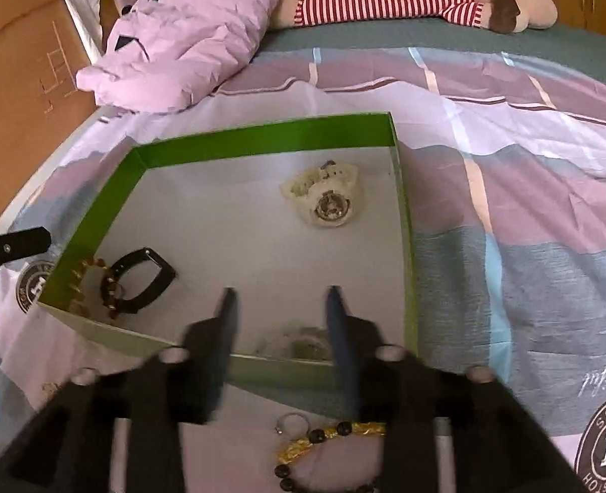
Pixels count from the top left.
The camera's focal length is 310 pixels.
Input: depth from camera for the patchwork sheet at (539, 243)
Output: Around 0.200 m.
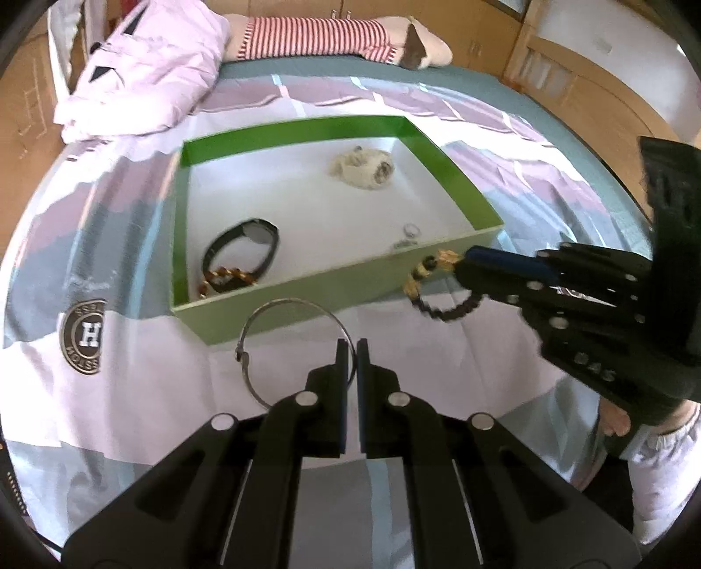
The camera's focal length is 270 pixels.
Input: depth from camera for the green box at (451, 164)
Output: Around 0.251 m.
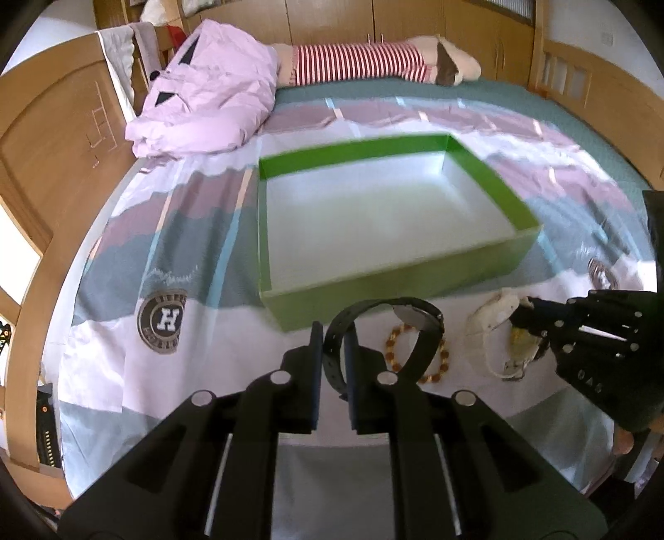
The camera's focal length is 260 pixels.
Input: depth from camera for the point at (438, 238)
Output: Around 0.277 m.
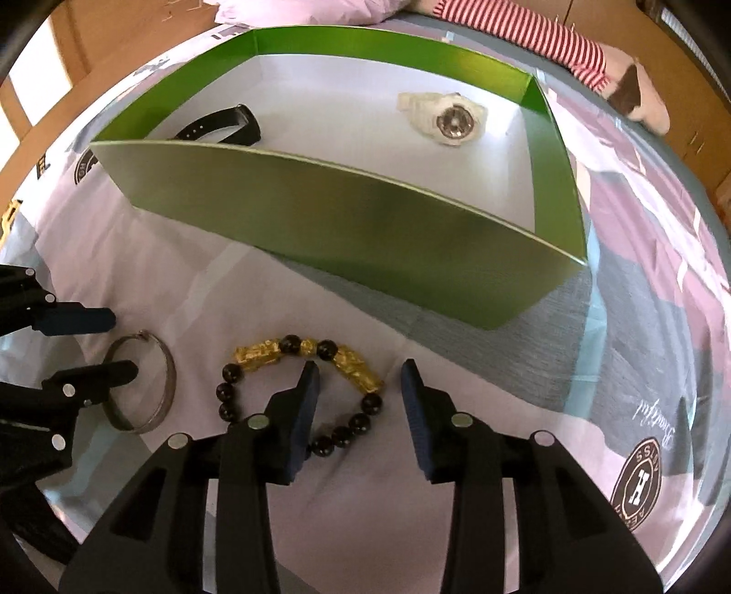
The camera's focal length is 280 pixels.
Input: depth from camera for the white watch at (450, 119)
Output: Around 0.167 m.
